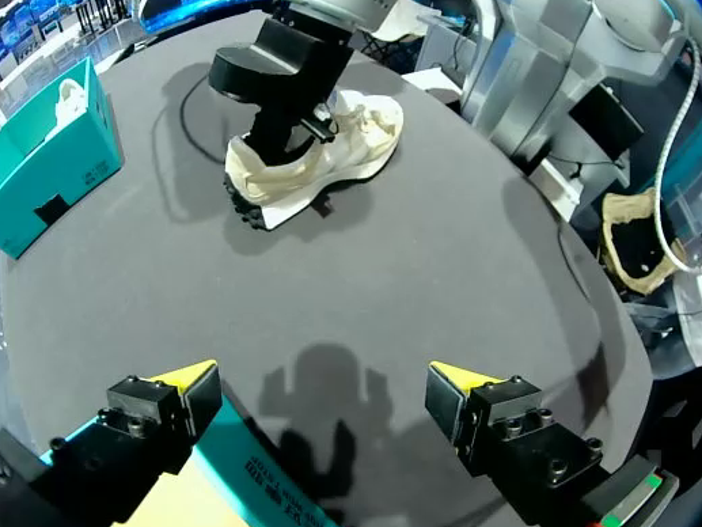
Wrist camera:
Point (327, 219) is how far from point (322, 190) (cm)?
4.7 cm.

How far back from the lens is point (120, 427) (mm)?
48 mm.

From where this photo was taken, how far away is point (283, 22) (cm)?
17.2 cm.

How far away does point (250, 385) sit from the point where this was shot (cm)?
27.1 cm.

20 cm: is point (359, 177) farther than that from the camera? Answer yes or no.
Yes.

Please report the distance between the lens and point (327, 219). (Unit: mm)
367 mm.

